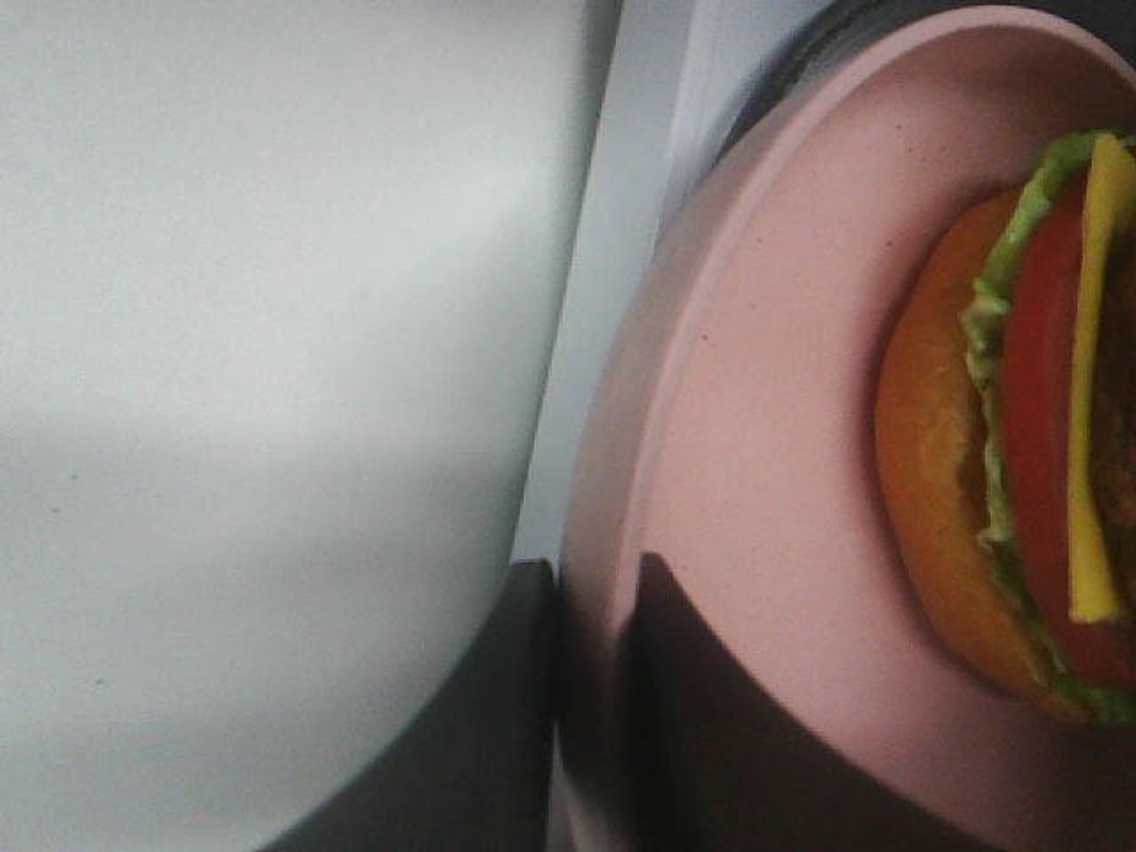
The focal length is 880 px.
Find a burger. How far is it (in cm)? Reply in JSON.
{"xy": [1007, 373], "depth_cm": 15.1}
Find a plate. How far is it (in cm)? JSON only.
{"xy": [728, 453], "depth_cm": 15.5}
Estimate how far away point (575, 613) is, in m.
0.107
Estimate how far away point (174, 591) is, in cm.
19.8
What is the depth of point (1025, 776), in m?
0.193
